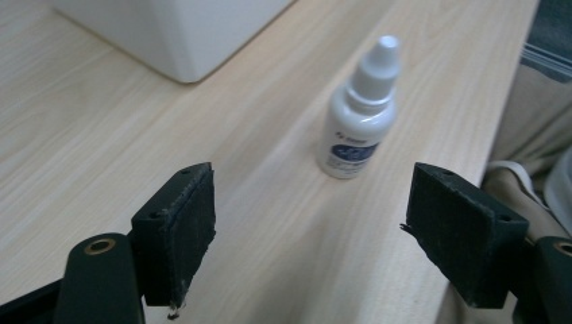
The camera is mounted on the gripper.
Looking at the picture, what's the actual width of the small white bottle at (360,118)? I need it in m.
0.028 m
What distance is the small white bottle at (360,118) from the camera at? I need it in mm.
126 mm
